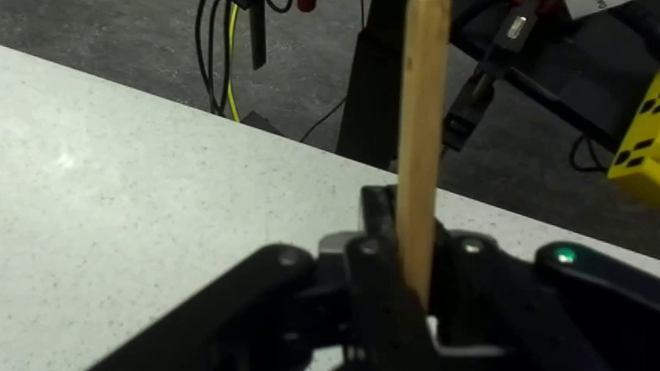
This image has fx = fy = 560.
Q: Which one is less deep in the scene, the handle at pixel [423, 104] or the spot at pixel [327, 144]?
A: It's the handle at pixel [423, 104].
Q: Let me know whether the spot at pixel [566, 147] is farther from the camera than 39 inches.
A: yep
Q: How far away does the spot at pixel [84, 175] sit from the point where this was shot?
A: The spot at pixel [84, 175] sits about 12.2 inches away.
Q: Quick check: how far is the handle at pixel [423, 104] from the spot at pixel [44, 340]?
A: roughly 9.8 inches
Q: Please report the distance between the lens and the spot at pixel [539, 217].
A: It's 49.7 inches away.
